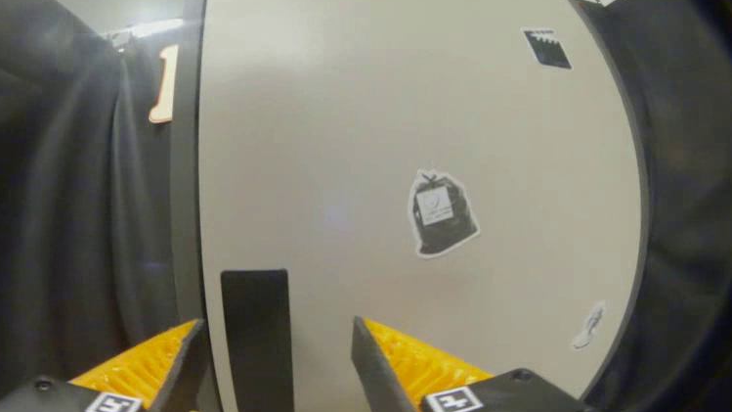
For this photo, is point (149, 78) or point (400, 344) closer to the camera?

point (400, 344)

Depth of point (120, 258) from the viewer? Answer in m. Leave out the unit.

0.635

What's the z-distance of point (127, 389) from the camera? Answer in m. Leave out the unit.

0.063

I want to know how far point (85, 313) is from point (149, 78). Answer in m. Leave out the unit.

0.796

depth of point (44, 152)
Answer in m. Leave out the unit.

0.420

Let me know the depth of point (159, 272). Answer in m. Leave out the unit.

0.664

Say how far point (120, 258) is from point (400, 344). Answer in m. Leave out the unit.

0.821

Find the depth of point (85, 313). Answer in m. Leave out the unit.

0.493

